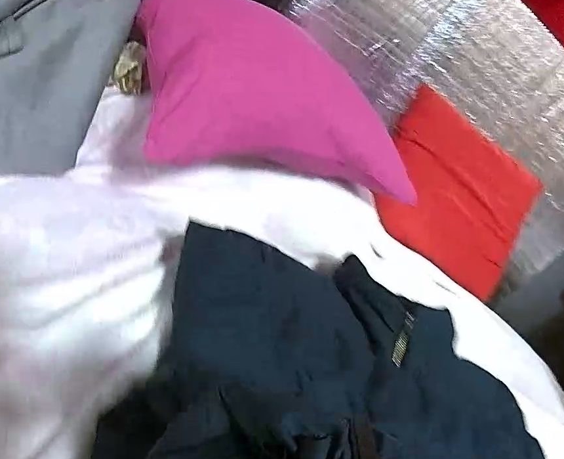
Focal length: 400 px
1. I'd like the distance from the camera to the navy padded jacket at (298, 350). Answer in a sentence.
In camera coordinates, the navy padded jacket at (298, 350) has a depth of 29.1cm.
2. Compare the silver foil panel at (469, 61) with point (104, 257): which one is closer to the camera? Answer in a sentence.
For the silver foil panel at (469, 61) versus point (104, 257), closer to the camera is point (104, 257).
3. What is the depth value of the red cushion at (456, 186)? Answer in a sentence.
The red cushion at (456, 186) is at a depth of 78.8cm.
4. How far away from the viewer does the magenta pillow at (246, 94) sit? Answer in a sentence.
Seen from the camera, the magenta pillow at (246, 94) lies at a depth of 37.7cm.
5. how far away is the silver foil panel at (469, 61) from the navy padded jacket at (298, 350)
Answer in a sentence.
The estimated distance from the silver foil panel at (469, 61) to the navy padded jacket at (298, 350) is 79.8cm.
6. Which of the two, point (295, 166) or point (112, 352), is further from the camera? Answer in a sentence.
Given point (295, 166) and point (112, 352), the farther one from the lens is point (295, 166).
